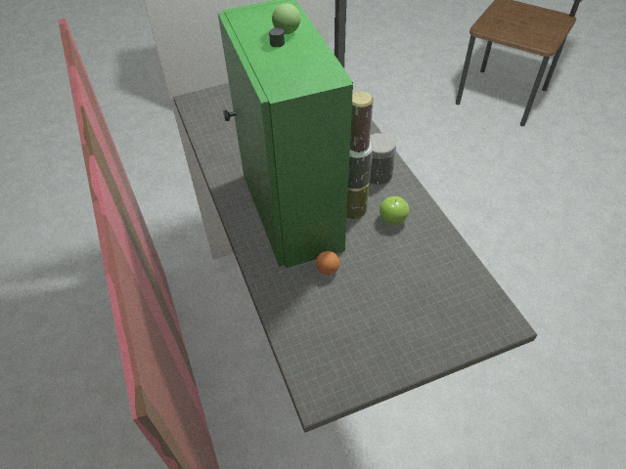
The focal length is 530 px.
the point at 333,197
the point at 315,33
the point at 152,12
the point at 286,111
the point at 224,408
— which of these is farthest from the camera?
the point at 224,408

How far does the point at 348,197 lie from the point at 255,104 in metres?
0.430

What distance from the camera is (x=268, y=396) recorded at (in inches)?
79.37

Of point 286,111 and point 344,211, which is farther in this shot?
point 344,211

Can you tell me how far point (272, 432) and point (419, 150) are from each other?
166.5 centimetres

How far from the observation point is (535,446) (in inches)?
74.40

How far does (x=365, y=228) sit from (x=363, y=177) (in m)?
0.153

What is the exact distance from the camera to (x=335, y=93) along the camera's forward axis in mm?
957

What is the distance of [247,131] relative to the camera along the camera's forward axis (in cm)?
117.6

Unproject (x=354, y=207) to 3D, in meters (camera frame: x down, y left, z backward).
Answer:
(-0.068, -0.105, -1.358)

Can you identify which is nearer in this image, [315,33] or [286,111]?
[286,111]

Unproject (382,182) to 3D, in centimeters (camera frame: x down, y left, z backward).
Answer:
(-14.3, -19.0, -146.1)

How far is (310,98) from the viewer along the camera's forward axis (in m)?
0.946

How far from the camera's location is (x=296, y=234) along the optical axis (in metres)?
1.217

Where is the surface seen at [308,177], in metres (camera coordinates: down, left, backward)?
(-0.117, 0.009, -1.092)

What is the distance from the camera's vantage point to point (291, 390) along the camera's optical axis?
1.098m

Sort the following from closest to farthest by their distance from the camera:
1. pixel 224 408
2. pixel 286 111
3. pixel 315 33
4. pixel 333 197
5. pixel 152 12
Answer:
pixel 286 111, pixel 315 33, pixel 333 197, pixel 152 12, pixel 224 408

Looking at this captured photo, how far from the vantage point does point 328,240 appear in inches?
50.13

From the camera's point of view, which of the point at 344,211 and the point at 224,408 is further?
the point at 224,408

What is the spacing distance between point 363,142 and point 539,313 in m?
1.416

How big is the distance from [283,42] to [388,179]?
0.550 meters

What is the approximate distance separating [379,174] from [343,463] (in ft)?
3.435

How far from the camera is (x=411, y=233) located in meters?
1.361
